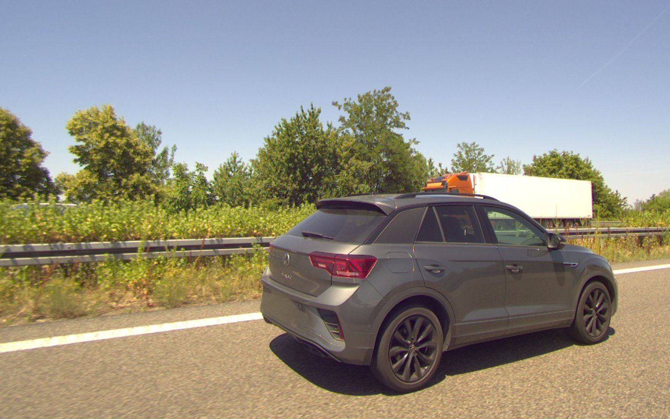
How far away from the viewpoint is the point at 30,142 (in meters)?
27.2

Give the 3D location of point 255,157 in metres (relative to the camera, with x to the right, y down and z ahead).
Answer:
(-7.13, -4.53, 38.41)

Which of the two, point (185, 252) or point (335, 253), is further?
point (335, 253)

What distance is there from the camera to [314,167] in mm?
34929

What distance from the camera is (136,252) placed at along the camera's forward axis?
247cm

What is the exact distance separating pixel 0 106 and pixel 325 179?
22.1 meters

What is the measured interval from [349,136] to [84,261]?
3697 centimetres

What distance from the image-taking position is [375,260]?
10.9ft

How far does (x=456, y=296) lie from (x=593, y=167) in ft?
216

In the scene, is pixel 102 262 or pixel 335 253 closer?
pixel 102 262

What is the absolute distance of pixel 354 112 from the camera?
42.8 metres

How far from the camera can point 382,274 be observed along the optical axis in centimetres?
324

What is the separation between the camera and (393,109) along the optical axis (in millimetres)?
42655

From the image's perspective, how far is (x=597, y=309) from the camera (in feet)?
20.0

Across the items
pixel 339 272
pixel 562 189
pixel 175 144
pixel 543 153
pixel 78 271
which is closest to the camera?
pixel 78 271

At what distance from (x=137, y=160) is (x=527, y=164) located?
4871cm

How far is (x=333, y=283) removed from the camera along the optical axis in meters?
3.04

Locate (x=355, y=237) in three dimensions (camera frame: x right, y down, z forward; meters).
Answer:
(0.16, 0.20, 3.22)

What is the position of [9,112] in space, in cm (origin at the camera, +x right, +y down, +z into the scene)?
(-1971, -561, 2555)

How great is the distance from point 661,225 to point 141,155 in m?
29.9

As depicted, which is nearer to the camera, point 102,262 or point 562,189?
point 102,262

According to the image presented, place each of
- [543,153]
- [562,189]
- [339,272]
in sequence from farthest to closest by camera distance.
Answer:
[543,153]
[562,189]
[339,272]

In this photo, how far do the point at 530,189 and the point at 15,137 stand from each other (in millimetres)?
34151
